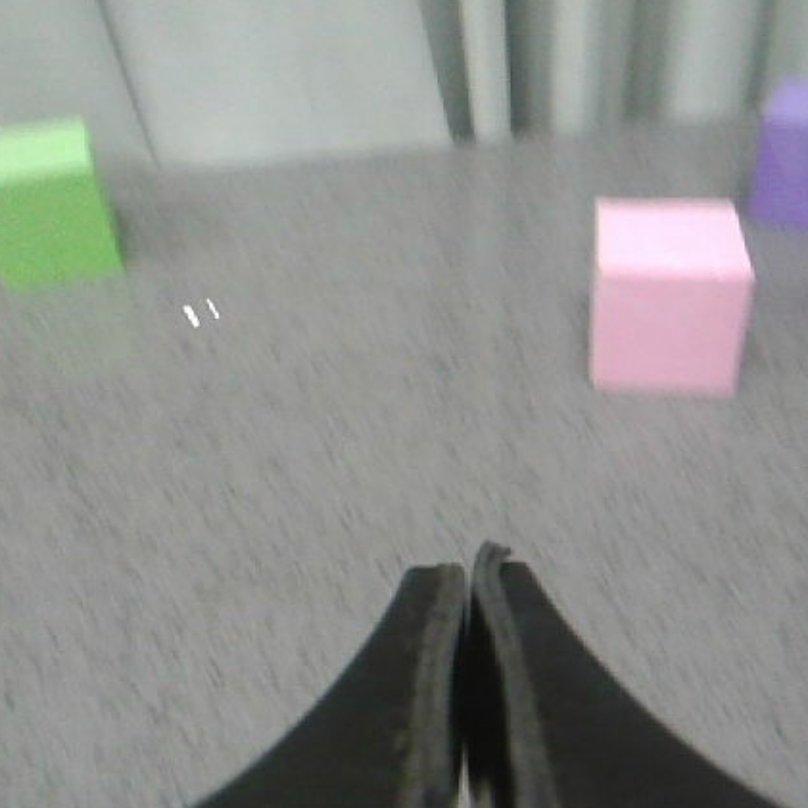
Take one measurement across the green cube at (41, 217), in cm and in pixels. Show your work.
Actual size ≈ 8.8 cm
Edge pixels: (21, 125), (56, 282)
Size in pixels = √((56 - 21)² + (282 - 125)²) = 161 px
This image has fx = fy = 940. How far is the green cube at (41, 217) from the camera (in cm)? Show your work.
Distance = focal length × actual size / size in pixels = 940 × 8.8 / 161 = 51.4 cm
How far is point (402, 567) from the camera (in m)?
0.343
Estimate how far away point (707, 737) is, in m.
0.285
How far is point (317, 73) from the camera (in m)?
0.607
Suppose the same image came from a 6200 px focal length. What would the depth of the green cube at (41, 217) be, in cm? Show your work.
Distance = focal length × actual size / size in pixels = 6200 × 8.8 / 161 = 338.9 cm
